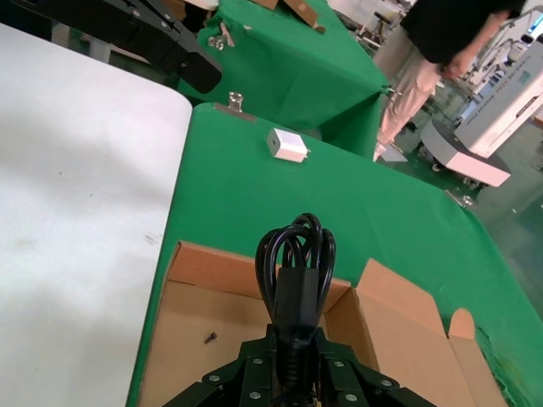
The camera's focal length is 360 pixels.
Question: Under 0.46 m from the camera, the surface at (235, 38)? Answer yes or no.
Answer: no

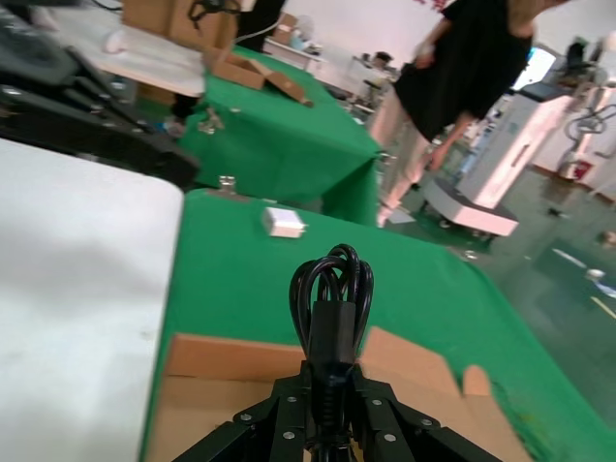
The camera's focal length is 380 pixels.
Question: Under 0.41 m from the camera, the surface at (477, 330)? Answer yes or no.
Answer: no

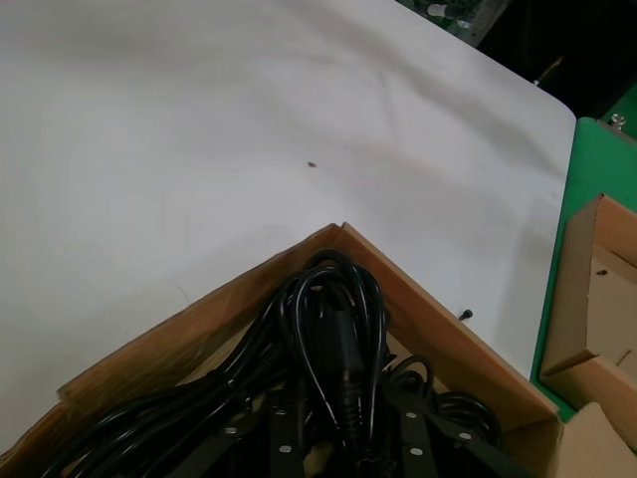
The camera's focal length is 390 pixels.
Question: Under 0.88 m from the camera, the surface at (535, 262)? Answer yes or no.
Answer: yes

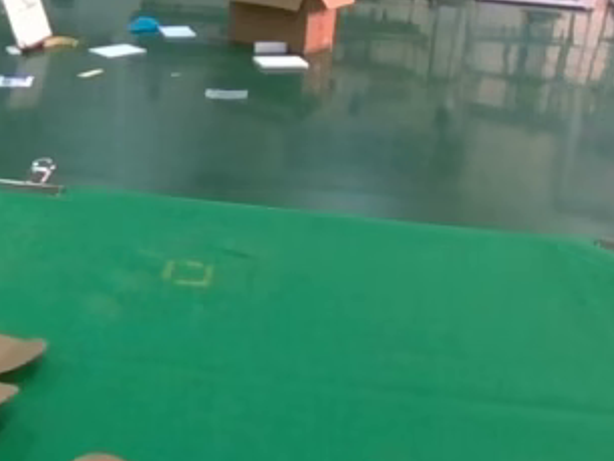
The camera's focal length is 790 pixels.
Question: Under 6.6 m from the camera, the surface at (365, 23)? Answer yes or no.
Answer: yes

